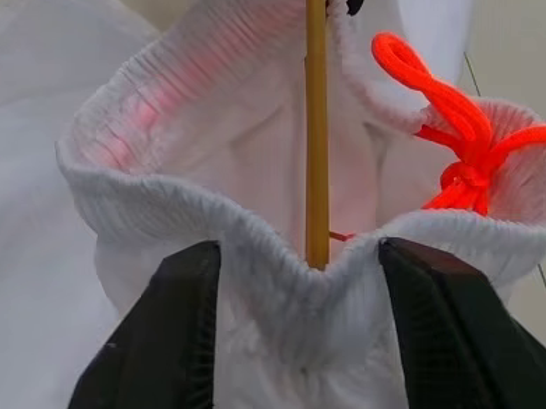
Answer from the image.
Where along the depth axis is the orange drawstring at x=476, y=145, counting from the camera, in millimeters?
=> 138
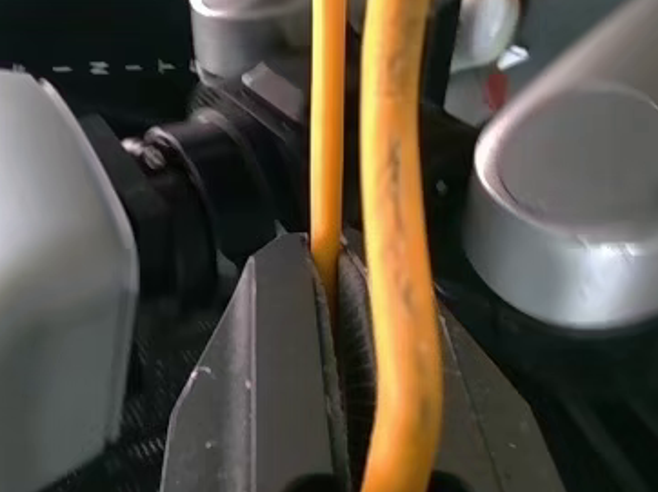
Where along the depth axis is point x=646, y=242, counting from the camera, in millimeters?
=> 235
